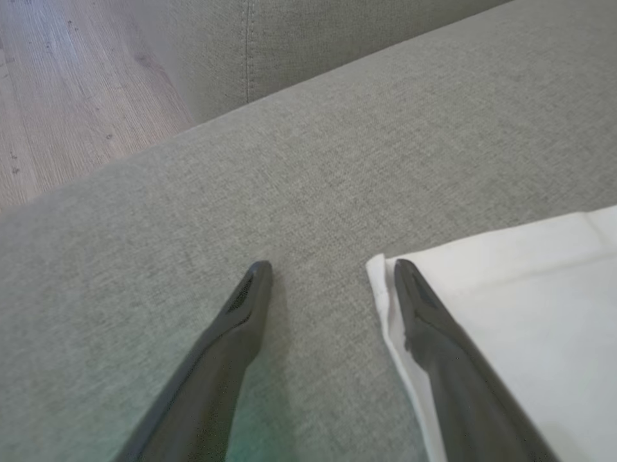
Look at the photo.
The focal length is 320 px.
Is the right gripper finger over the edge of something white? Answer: Yes, it is.
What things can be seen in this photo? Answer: A grey fabric couch, a piece of white cloth, part of a wood-look floor and two dark gripper fingers.
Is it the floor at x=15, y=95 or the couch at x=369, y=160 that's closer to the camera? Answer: couch
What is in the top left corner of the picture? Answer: A wood-look floor
